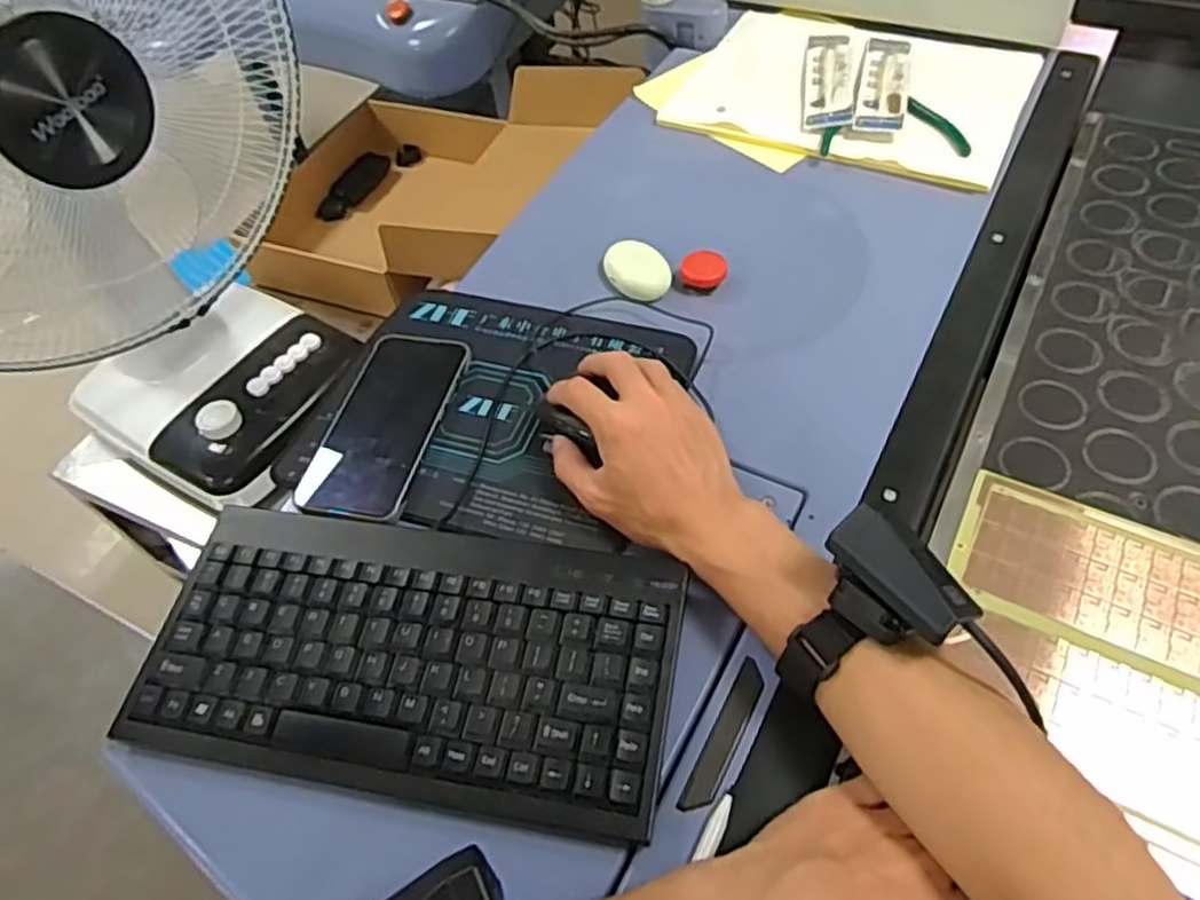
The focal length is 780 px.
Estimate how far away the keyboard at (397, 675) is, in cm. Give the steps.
Endpoints: (155, 639), (667, 712)
Physical span ≈ 28.9 cm
Span in the image = √((667 − 155)² + (712 − 639)²) = 517 px
Distance from the camera = focal length × physical span / span in the image = 780 × 28.9 / 517 = 43.6 cm
